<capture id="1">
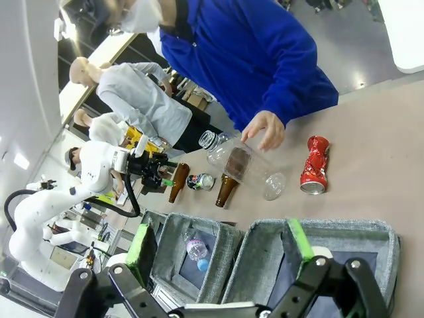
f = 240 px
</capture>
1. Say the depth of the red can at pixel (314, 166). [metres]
0.46 metres
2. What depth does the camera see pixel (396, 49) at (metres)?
0.44 metres
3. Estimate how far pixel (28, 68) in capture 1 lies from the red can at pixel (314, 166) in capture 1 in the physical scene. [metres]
3.67 metres
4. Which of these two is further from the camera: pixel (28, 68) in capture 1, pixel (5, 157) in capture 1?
pixel (5, 157) in capture 1
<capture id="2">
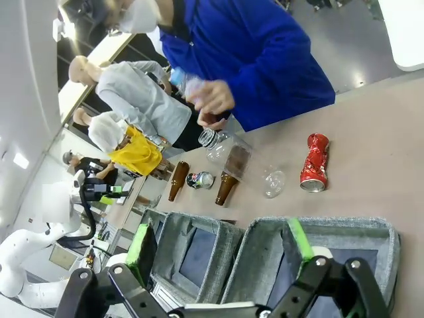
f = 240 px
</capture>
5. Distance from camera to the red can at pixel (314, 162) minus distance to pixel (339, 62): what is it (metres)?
-1.46 metres
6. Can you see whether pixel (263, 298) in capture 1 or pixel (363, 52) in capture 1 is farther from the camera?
pixel (363, 52) in capture 1
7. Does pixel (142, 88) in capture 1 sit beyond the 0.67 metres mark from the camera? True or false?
true
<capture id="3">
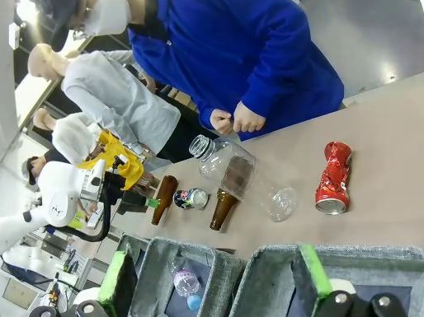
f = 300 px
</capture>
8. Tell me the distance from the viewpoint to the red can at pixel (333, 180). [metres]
0.47 metres
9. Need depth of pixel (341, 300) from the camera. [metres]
0.09 metres
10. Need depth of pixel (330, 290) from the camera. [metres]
0.10 metres
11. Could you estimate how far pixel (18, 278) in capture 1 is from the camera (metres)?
3.08 metres
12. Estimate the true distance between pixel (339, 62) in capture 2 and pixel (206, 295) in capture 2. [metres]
2.28 metres
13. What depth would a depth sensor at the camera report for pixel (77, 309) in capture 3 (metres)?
0.09 metres
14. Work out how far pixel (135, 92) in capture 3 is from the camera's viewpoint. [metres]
1.41 metres
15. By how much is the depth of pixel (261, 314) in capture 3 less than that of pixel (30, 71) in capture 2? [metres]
2.11 metres
